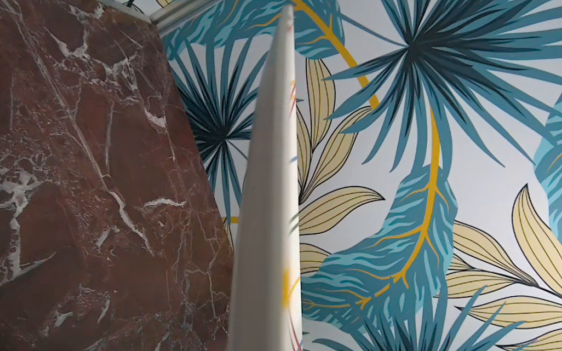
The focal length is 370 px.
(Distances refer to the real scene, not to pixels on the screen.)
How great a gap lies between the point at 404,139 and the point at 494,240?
0.794 feet

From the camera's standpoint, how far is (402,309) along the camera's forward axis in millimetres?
790

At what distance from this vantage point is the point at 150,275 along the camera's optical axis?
52.0 cm

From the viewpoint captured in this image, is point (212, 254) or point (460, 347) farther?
point (460, 347)

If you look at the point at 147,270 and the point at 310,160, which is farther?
the point at 310,160

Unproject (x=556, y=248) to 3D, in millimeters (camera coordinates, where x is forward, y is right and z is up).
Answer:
(713, 487, -127)

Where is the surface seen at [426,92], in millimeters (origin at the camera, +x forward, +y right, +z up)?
(732, 263, 139)

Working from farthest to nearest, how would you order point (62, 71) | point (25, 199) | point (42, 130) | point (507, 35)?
1. point (507, 35)
2. point (62, 71)
3. point (42, 130)
4. point (25, 199)

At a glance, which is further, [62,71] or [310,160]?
[310,160]

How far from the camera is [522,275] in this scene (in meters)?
0.731

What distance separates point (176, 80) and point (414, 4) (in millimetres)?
502

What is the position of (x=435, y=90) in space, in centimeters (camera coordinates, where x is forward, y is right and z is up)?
(72.9, 27.7, 14.3)

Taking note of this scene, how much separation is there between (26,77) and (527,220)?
825 millimetres

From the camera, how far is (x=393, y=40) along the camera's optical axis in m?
0.735

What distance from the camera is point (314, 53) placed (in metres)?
0.771

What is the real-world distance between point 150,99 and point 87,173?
0.243 m

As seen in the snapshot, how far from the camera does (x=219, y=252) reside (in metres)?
0.749

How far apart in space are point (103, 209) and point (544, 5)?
2.479ft

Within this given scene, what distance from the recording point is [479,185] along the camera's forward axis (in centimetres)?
73.0

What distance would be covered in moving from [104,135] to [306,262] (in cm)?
50.1

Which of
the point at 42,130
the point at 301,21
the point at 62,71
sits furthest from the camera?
the point at 301,21

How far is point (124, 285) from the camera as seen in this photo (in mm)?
463

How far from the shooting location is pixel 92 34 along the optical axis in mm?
563
